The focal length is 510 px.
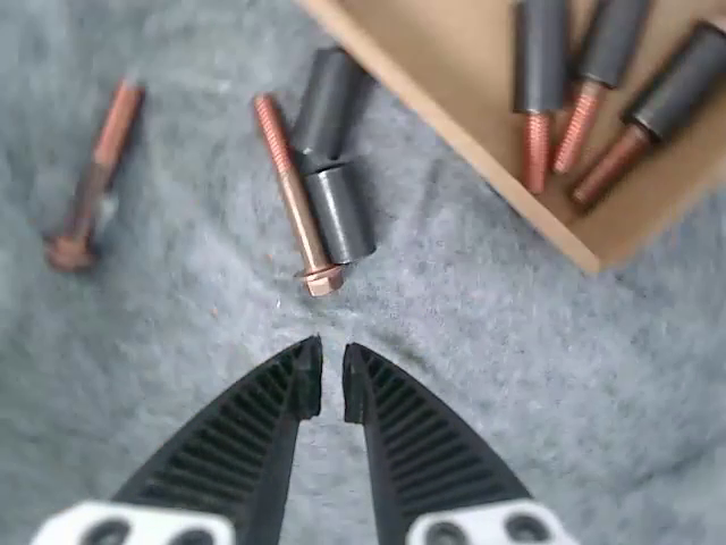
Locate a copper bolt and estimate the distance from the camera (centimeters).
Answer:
[293, 193], 19.3 centimeters

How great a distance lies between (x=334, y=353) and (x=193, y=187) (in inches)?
3.49

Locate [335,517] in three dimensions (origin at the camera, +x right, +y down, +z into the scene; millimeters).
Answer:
(-11, 116, 241)

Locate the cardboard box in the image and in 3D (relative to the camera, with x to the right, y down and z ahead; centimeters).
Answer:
(454, 47), at (3.5, -8.0, 18.5)

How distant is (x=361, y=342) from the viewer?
0.217m

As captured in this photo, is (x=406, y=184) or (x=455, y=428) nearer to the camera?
(x=455, y=428)

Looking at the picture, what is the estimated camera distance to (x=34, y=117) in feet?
0.653

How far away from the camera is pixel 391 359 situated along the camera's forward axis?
8.61 inches

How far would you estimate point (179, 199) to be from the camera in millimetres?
205

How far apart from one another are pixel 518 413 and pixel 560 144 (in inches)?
4.52

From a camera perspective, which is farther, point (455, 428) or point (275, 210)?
point (275, 210)

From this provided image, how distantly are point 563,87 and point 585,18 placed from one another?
2.8 centimetres

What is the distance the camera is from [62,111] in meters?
0.198

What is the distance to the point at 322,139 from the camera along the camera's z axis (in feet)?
0.615

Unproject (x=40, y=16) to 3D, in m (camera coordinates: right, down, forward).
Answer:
(-0.118, -0.093, 0.190)

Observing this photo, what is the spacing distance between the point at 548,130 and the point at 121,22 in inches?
6.31

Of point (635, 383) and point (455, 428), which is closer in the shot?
point (455, 428)

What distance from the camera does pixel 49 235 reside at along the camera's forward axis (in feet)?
0.686

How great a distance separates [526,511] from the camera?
75mm
